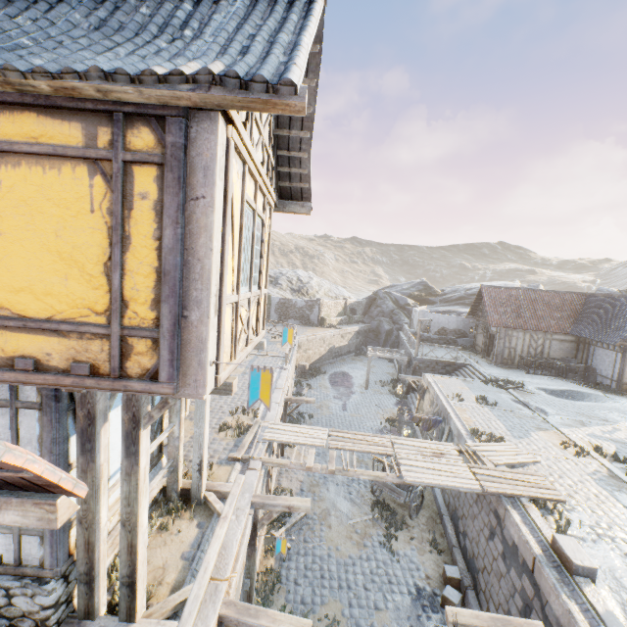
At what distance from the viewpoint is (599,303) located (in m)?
22.8

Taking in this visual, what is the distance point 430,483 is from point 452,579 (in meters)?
3.47

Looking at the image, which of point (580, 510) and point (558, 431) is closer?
point (580, 510)

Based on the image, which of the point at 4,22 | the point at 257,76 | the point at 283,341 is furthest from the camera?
the point at 283,341

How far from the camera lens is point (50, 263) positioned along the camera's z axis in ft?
10.9

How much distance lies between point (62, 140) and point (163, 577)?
6784 millimetres

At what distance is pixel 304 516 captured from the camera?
1138cm

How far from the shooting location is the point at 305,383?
26.1 meters

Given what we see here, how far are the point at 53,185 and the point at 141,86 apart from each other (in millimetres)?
1431

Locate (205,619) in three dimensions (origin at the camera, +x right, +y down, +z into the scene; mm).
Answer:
(-1642, 4642, 4754)

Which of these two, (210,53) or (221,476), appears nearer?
(210,53)

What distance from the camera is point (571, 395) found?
1789 centimetres

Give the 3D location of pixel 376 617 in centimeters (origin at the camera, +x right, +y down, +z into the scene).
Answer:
(166, 799, 823)

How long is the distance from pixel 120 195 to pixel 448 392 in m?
17.2

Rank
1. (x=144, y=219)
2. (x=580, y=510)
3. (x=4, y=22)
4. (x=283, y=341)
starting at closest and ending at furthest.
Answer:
1. (x=144, y=219)
2. (x=4, y=22)
3. (x=283, y=341)
4. (x=580, y=510)

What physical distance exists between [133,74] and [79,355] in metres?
2.81

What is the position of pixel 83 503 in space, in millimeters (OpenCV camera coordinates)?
(-3163, 2610, 4316)

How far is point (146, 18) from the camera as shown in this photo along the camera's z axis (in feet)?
12.8

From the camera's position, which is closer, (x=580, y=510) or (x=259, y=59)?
(x=259, y=59)

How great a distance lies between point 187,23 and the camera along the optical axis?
12.8ft

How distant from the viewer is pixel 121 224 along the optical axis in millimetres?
3258

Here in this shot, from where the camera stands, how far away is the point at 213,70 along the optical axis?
2.73 meters

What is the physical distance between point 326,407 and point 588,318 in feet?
64.5
